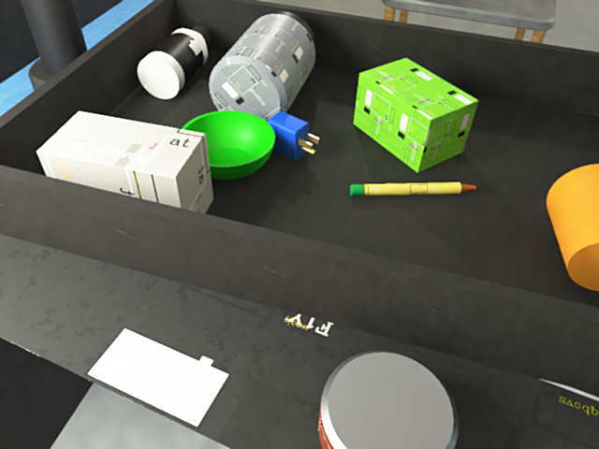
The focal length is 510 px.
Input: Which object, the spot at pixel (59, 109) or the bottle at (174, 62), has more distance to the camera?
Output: Probably the bottle at (174, 62).
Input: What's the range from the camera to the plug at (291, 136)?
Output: Depth: 20 in.
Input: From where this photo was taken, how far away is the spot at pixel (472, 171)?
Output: 21 in.
